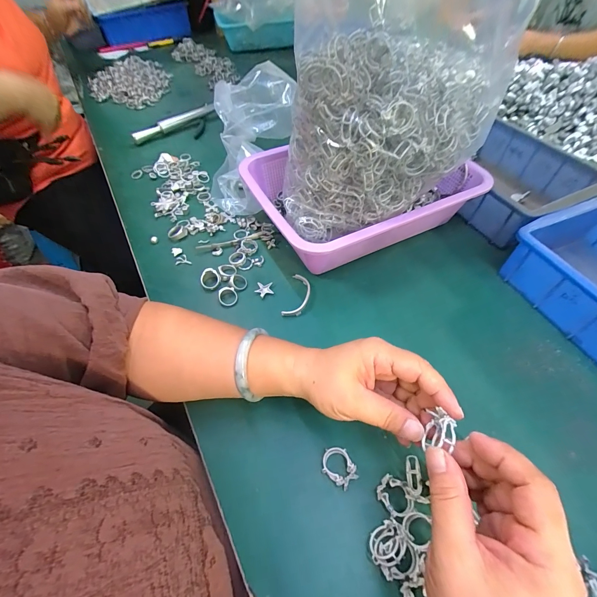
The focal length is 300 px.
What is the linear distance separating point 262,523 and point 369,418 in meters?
0.130

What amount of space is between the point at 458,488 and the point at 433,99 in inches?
12.37

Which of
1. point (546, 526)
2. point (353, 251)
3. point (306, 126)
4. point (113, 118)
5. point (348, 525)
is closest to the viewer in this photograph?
point (546, 526)

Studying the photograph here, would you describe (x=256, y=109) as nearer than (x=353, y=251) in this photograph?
No

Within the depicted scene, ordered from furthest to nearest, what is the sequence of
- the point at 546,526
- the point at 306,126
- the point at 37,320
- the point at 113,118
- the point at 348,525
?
the point at 113,118
the point at 306,126
the point at 348,525
the point at 37,320
the point at 546,526

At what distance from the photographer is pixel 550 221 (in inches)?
14.41

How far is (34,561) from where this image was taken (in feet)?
0.435

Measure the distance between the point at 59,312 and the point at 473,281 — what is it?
1.495 feet

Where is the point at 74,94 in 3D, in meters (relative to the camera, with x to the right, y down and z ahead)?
(-0.531, -0.484, 0.712)

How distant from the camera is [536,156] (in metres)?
0.486

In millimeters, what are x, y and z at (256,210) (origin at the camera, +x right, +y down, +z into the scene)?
(-66, -140, 476)

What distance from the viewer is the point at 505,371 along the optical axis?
0.328 metres

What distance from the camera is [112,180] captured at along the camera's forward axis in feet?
1.738

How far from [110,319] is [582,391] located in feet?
1.524

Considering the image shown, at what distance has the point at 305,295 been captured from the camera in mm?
382

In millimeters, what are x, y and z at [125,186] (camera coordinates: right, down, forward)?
(-304, -197, 529)

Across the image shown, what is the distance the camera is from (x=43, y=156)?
2.209 ft

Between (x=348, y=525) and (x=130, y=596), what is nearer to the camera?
(x=130, y=596)

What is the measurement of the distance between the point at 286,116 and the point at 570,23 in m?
0.914

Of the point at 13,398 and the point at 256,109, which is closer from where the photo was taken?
the point at 13,398

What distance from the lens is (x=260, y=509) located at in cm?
25.3

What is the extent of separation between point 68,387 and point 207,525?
13.8 centimetres

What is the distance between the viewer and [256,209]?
1.562 ft
